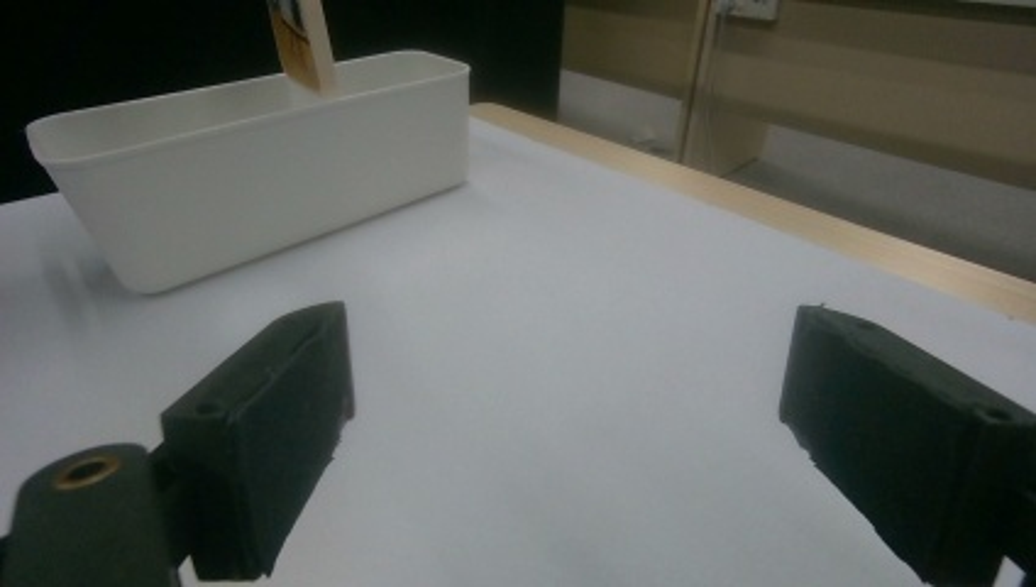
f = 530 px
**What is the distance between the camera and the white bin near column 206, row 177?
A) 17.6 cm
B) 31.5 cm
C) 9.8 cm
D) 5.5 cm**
B) 31.5 cm

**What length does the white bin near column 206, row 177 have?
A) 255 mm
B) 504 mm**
A) 255 mm

